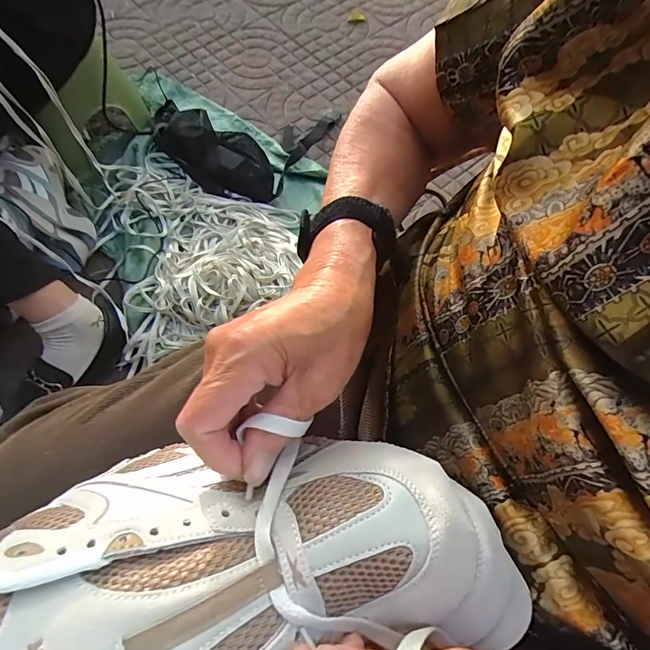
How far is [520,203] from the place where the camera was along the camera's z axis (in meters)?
0.187

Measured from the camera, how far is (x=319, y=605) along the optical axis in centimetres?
18.4

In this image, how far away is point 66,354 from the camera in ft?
2.159

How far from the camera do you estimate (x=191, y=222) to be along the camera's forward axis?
0.838 meters

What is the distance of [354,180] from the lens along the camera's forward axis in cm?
28.4

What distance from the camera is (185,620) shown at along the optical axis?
0.549 feet

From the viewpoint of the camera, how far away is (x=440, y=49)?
0.254 m

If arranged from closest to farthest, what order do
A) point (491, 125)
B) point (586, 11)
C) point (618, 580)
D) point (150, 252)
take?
1. point (586, 11)
2. point (618, 580)
3. point (491, 125)
4. point (150, 252)

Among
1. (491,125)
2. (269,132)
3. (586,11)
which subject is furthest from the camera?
(269,132)

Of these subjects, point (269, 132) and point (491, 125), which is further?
point (269, 132)

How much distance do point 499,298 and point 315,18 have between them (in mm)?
1194

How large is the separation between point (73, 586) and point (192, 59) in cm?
116.9

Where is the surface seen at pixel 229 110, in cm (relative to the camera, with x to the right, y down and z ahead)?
(-21.9, -49.2, 96.0)

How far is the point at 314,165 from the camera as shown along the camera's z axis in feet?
2.921

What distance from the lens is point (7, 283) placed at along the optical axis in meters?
0.638

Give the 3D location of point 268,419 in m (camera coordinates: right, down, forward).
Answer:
(-0.027, 0.046, 0.202)

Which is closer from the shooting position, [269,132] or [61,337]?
[61,337]

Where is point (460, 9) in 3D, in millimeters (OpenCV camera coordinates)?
(77, -179, 238)

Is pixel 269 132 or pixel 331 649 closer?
pixel 331 649

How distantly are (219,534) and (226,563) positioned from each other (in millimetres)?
13

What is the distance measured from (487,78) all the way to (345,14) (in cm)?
112.1

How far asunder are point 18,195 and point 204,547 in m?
0.764

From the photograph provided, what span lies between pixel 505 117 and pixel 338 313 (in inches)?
4.57
